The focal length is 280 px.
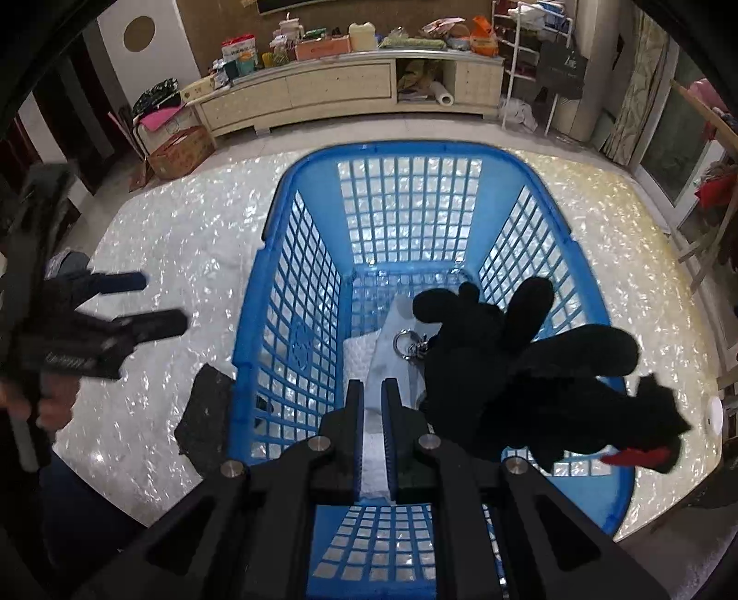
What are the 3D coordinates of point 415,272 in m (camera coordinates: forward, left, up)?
(0.285, -0.046, 0.043)

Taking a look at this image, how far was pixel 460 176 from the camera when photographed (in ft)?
0.654

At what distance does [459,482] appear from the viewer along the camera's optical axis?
59 mm

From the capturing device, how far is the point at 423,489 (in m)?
0.064

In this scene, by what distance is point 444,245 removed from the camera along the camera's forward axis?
26.4cm

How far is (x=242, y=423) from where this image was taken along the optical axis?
0.108 meters

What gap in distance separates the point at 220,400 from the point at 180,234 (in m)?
0.289

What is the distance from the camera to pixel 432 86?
3.994ft

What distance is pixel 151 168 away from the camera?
51.27 inches

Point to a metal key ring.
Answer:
[406, 344]

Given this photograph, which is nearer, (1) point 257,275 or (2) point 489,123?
(1) point 257,275

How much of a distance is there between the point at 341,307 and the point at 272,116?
154.5 centimetres

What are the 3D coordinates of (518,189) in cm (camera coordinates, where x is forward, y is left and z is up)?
(17.4, -11.0, 9.2)

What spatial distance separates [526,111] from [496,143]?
1.422 feet

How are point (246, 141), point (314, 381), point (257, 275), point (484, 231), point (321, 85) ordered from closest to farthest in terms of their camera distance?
point (257, 275)
point (314, 381)
point (484, 231)
point (321, 85)
point (246, 141)

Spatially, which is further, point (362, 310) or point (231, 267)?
point (231, 267)

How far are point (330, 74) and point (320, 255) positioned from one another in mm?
1422

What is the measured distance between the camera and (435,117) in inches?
49.81
